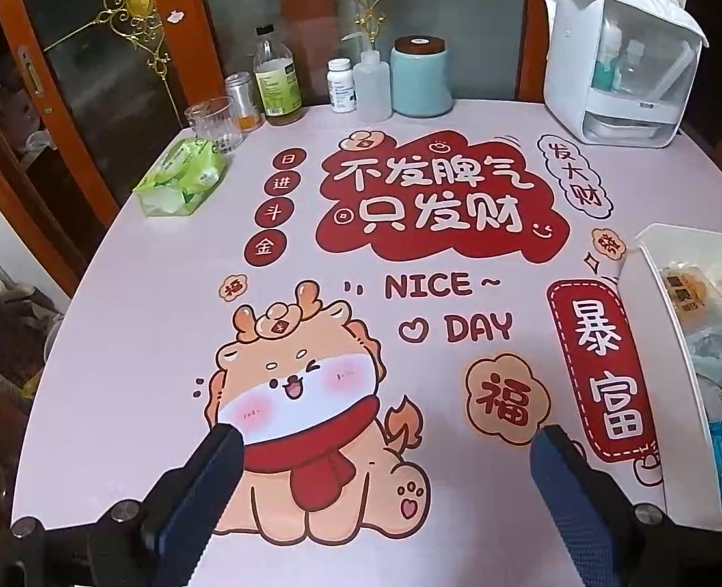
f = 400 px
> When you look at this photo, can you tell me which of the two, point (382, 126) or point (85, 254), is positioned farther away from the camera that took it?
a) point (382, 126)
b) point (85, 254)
b
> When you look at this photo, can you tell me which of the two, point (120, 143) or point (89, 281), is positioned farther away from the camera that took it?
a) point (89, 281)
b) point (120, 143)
b
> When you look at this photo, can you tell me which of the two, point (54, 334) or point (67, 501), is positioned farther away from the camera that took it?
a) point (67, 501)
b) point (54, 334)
b
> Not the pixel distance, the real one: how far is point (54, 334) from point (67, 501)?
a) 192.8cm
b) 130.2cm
b
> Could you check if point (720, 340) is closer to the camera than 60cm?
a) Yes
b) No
a
